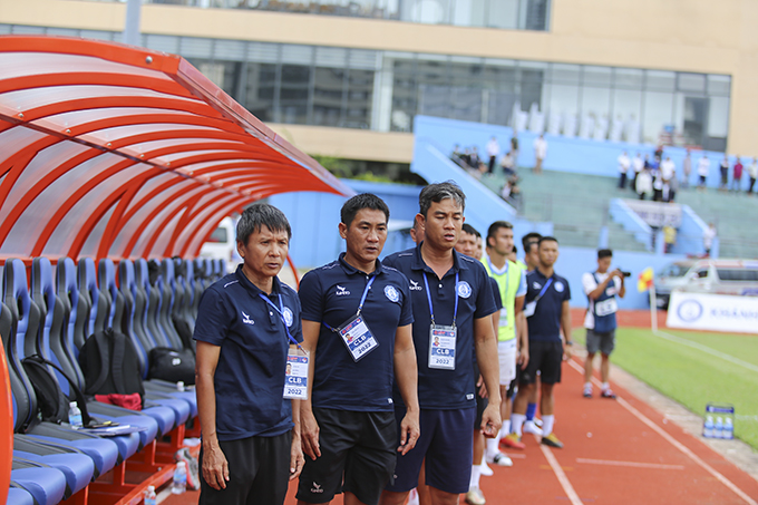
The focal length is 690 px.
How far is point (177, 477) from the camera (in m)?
5.512
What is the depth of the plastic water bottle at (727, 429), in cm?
843.8
